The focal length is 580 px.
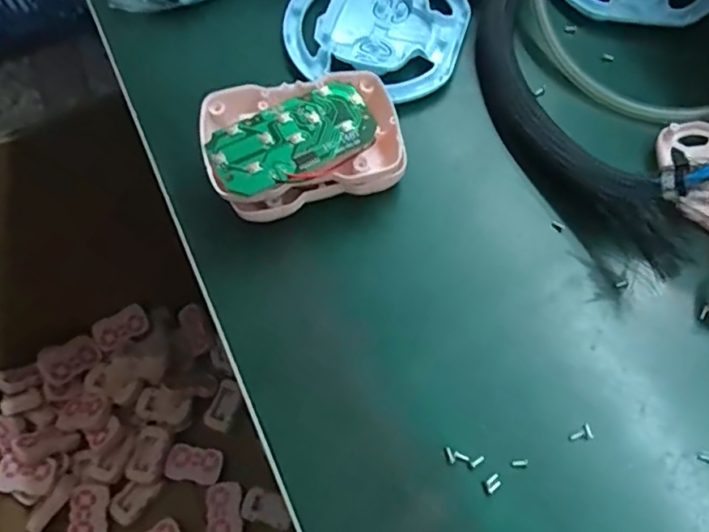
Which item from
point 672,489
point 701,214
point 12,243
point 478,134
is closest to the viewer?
point 672,489

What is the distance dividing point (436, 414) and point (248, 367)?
86 mm

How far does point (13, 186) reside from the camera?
70.0 centimetres

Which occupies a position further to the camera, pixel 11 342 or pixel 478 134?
pixel 11 342

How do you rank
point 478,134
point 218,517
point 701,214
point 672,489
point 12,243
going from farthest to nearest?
point 218,517, point 12,243, point 478,134, point 701,214, point 672,489

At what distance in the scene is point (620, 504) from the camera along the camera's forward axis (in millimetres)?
231

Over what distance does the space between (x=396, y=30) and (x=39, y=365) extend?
856 mm

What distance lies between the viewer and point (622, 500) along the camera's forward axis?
231 millimetres

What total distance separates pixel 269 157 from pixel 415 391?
0.123m

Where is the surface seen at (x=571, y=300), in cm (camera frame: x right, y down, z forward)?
(10.2, 1.6, 26.6)

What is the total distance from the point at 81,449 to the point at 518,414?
2.896 ft

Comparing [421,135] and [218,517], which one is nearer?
[421,135]

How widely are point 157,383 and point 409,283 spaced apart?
30.78 inches

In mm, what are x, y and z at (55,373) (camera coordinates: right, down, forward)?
(-475, 171, 946)

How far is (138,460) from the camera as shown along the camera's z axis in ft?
3.041

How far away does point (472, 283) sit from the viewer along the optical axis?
0.901 ft

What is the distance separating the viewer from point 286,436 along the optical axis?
24.9cm

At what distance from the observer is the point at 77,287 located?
0.948m

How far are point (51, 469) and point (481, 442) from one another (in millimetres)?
873

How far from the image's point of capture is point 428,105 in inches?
12.31

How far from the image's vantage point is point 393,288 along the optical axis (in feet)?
0.911

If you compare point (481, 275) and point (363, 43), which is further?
point (363, 43)

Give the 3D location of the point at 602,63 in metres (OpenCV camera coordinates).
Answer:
(0.142, -0.116, 0.320)
